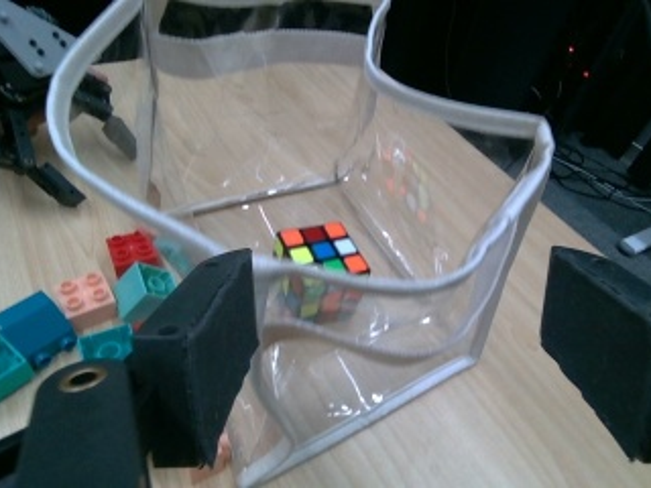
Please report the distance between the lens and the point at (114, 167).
0.451 m

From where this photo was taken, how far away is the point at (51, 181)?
0.377 m

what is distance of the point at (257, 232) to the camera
0.418 m

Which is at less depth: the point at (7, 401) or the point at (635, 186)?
the point at (7, 401)

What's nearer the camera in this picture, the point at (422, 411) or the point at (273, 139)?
the point at (422, 411)

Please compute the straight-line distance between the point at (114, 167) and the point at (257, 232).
0.160 m

